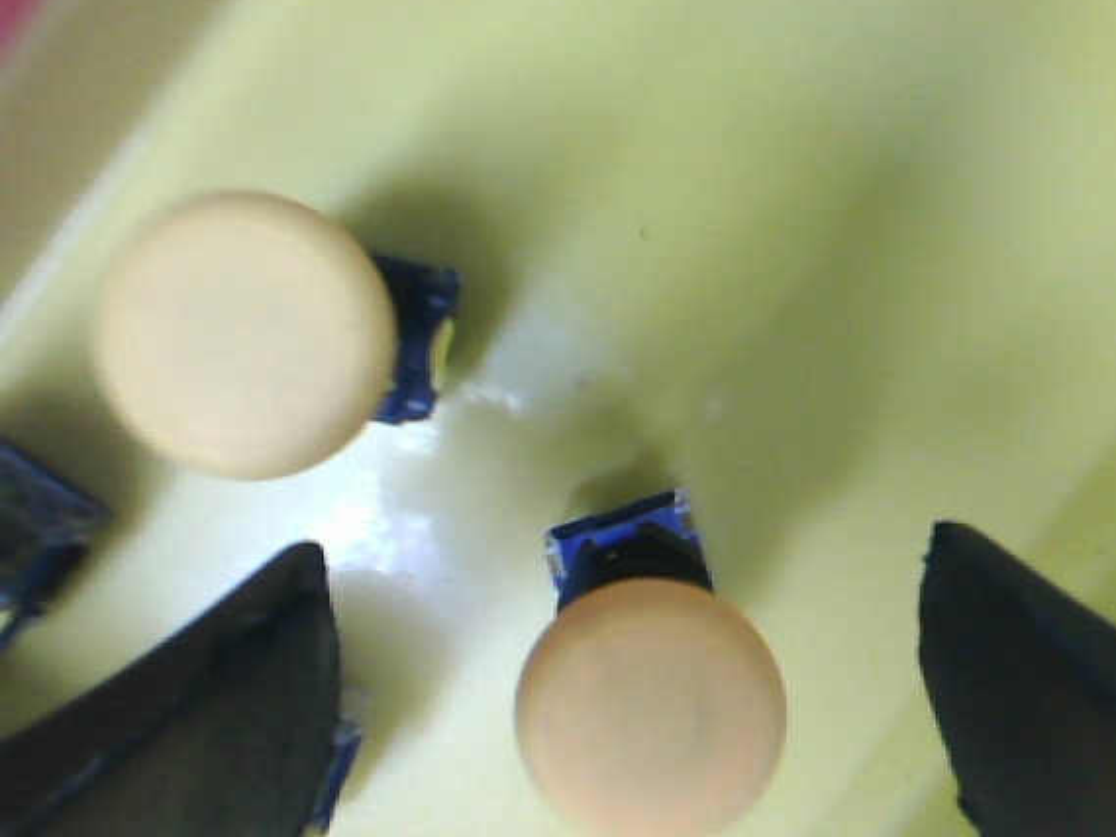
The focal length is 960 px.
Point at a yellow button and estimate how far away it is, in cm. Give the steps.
Pixel: (652, 690)
Endpoints: (516, 707), (783, 707)
Apparent size = 783 − 516 = 267 px
True size ≈ 3.5 cm
Distance from the camera = focal length × true size ÷ apparent size = 960 × 3.5 ÷ 267 = 12.6 cm
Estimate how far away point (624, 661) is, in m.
0.12
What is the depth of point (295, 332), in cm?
12.8
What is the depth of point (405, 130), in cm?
20.4
